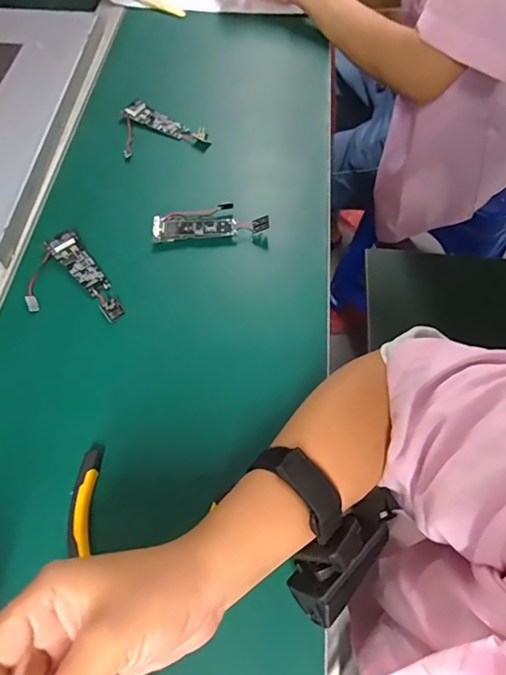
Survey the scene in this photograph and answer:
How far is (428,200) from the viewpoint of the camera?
2.821 feet

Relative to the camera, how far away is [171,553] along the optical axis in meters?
0.220

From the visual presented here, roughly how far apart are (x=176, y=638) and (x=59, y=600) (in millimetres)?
54

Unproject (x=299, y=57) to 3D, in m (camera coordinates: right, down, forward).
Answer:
(0.062, -0.375, 0.631)

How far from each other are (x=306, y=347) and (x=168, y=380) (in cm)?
13.9

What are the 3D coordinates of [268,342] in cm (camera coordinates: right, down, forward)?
(1.6, 0.5, 46.9)

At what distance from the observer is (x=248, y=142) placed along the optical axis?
54.5 cm

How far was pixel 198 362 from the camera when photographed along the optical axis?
46.0cm

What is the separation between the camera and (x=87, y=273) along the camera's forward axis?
17.36 inches

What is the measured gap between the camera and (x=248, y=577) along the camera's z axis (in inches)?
9.50

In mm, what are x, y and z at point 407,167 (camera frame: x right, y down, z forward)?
(264, -290, 802)

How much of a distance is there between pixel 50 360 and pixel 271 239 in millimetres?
237

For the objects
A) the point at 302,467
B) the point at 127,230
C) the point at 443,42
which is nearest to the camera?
the point at 302,467

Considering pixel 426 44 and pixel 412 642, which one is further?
pixel 426 44

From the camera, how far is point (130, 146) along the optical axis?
0.536m

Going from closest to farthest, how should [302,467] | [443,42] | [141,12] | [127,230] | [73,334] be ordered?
[302,467], [73,334], [127,230], [443,42], [141,12]

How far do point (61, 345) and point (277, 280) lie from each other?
0.211 meters

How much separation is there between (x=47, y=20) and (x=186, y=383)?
539 millimetres

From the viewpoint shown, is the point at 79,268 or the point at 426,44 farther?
the point at 426,44

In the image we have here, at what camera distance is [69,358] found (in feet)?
1.367

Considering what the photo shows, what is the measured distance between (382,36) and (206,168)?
30.0 centimetres

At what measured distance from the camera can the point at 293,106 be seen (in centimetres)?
57.5

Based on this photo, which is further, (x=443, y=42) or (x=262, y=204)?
(x=443, y=42)
